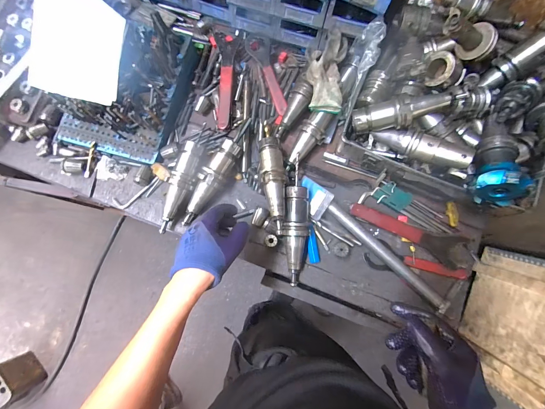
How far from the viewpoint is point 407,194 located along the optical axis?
545 millimetres

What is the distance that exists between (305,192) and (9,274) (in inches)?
63.49

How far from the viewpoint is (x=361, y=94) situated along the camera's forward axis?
52.6 cm

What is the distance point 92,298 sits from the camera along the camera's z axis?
128.5 centimetres

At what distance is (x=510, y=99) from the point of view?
1.585 ft

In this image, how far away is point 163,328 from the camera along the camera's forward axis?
336 mm

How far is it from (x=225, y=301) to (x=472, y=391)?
1109 millimetres

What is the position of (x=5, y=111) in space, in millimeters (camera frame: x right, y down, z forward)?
(-567, -197, 562)

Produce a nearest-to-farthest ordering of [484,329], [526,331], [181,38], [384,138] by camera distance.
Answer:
[384,138] < [181,38] < [526,331] < [484,329]

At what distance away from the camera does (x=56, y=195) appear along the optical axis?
798 mm

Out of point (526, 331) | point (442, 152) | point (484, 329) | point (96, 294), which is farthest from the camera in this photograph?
point (96, 294)

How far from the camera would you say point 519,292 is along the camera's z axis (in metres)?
0.96

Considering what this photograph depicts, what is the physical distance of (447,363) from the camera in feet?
1.01

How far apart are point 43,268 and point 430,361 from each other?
167.2 centimetres

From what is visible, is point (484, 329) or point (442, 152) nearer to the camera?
point (442, 152)

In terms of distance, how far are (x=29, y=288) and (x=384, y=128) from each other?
5.622ft

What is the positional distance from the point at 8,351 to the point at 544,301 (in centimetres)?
221.4

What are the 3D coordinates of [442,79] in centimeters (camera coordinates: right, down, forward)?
(31.7, -23.2, 49.4)

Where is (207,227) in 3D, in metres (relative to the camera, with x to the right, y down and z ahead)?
(-0.096, 0.034, 0.393)

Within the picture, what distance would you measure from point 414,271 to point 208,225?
416 millimetres

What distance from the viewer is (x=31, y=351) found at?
120.4cm

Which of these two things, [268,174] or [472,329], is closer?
[268,174]

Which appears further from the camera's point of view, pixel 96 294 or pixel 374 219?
pixel 96 294
